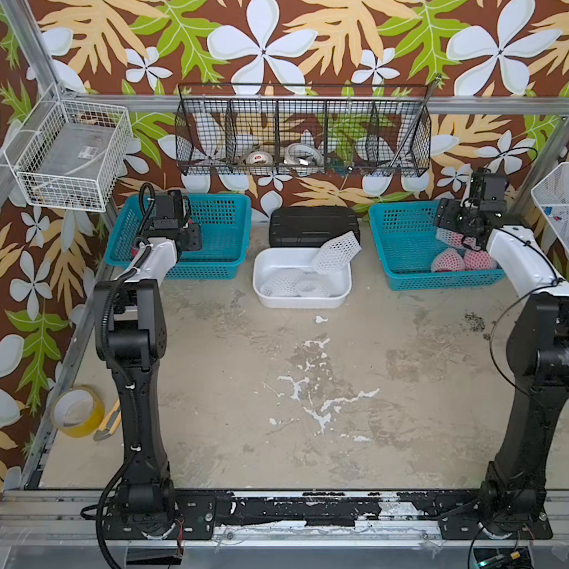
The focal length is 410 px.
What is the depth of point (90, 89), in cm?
94.3
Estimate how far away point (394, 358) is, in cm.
95.9
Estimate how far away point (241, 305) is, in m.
1.054
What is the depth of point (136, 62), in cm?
89.5
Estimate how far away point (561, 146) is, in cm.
102.4
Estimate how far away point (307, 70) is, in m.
0.902
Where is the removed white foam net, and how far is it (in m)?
(285, 283), 1.010 m
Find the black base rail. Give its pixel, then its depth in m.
(243, 512), 0.766 m
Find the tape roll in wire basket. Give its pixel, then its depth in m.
(258, 156), 0.981 m
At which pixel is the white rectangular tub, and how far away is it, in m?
(290, 282), 1.014 m
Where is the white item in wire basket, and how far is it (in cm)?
(298, 153), 101.0 cm
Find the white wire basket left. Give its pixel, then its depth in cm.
(64, 153), 87.1 cm
